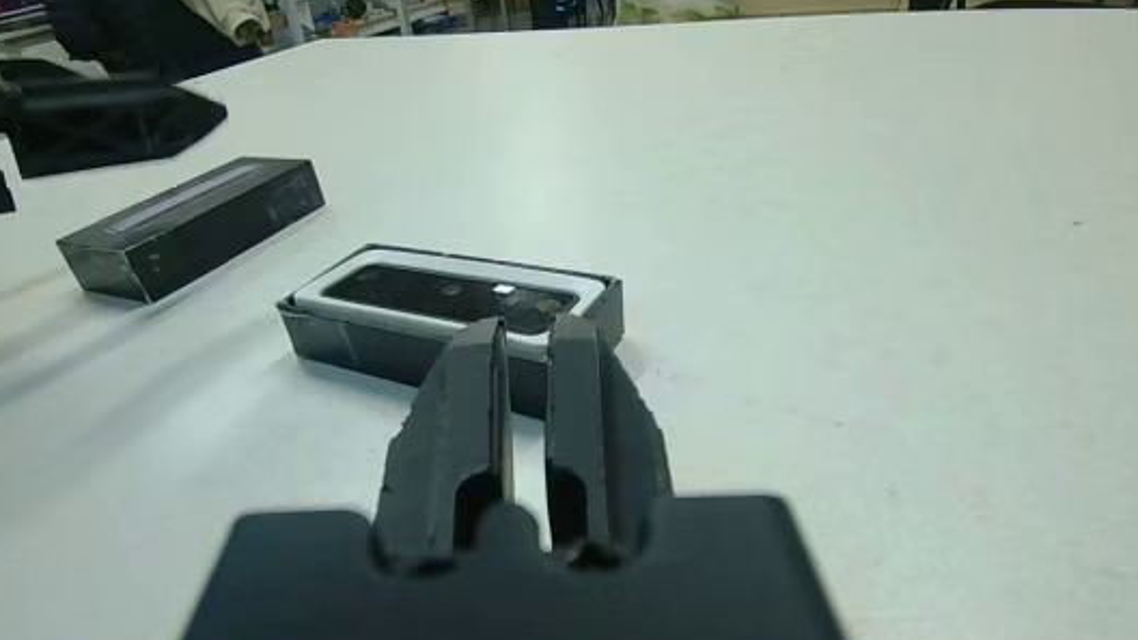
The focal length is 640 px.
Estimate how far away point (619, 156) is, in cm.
36.0
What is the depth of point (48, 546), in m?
0.169
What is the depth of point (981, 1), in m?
2.216
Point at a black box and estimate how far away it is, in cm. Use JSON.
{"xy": [167, 240], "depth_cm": 28.6}
